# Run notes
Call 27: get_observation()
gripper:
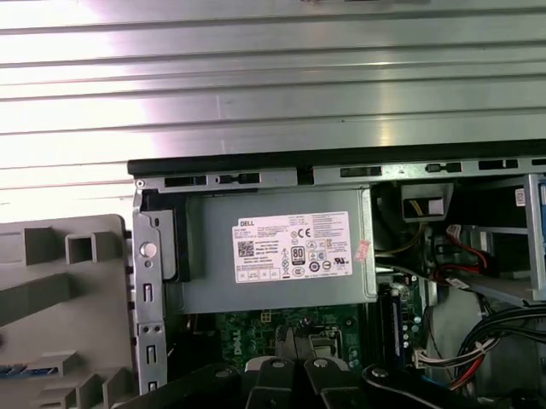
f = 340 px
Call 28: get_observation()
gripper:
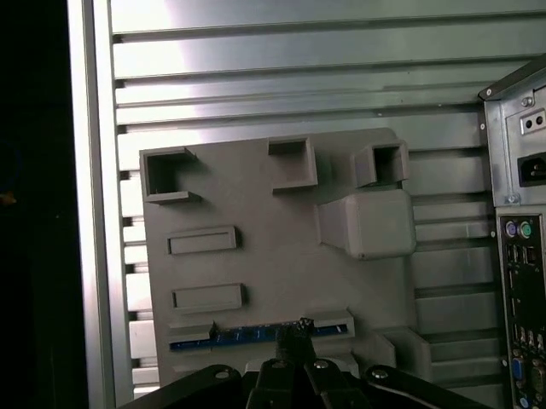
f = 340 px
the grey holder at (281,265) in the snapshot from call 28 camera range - 279 millimeters
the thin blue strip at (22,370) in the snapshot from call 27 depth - 347 millimeters
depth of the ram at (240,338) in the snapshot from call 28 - 255 millimeters
